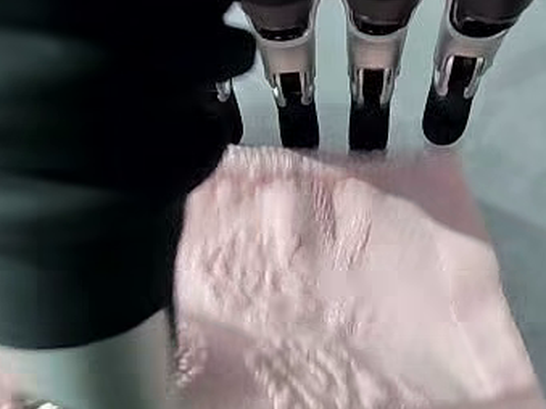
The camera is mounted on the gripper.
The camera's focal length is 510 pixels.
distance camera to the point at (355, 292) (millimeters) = 155
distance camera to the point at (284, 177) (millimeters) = 164
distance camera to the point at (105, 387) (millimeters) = 65
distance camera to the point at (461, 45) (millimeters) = 128
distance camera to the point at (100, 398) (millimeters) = 66
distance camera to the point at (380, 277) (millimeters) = 157
